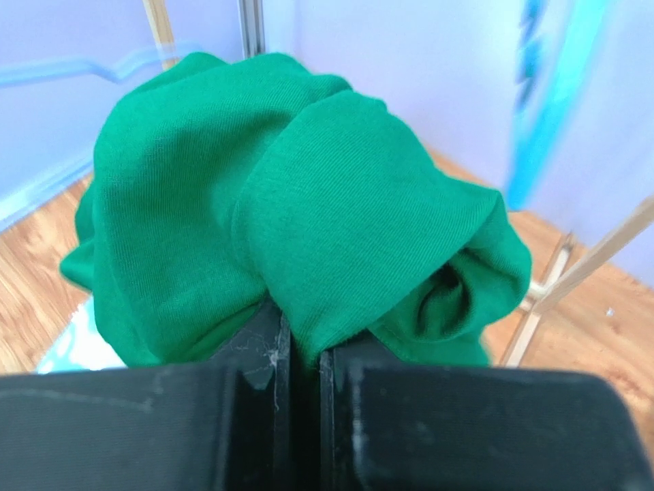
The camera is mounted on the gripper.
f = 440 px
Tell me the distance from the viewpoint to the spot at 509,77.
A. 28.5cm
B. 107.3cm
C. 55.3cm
C.
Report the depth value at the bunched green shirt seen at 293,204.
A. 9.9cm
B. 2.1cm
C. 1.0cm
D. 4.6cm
A.
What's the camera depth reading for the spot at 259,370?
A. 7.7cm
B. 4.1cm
A.
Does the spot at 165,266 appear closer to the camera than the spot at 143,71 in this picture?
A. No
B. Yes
B.
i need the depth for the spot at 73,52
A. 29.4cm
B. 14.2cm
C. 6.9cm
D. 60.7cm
D.
